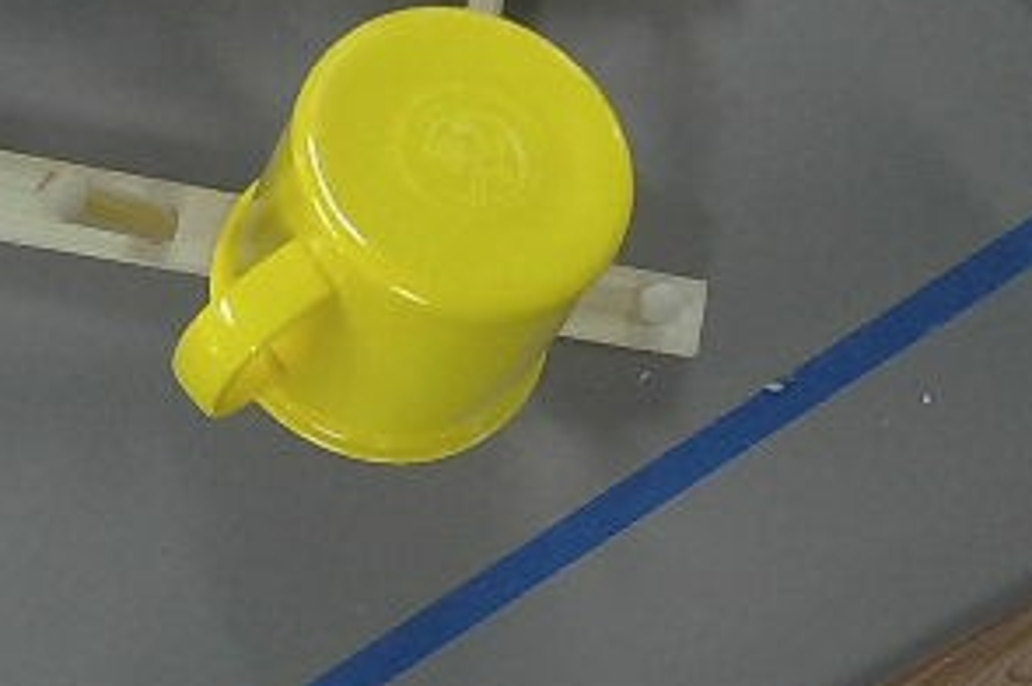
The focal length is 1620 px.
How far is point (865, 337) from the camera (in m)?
0.40
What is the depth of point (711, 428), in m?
0.40
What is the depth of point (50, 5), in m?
0.41
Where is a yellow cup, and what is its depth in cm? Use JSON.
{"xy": [407, 236], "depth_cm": 28.9}
